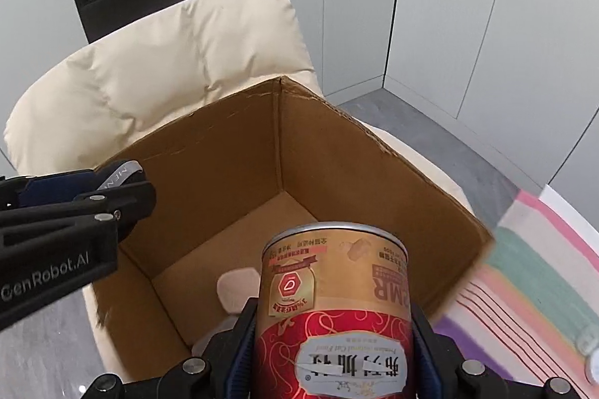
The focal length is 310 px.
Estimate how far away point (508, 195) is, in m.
1.077
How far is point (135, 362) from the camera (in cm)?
17.1
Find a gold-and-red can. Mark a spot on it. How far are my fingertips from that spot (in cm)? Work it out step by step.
Where the fingertips would meet: at (332, 313), depth ≈ 12.9 cm
Gold-and-red can: at (334, 328), depth ≈ 7.9 cm
Ahead = object depth - fingertip depth = 7.9 - 12.9 = -5.0 cm
Right of the fingertips ≈ 0.0 cm
Down from the fingertips ≈ -1.0 cm
Straight-line distance = sqrt(ahead^2 + right^2 + down^2) = sqrt((-5.0)^2 + 0.0^2 + (-1.0)^2) = 5.1 cm
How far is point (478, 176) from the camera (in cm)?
112.0
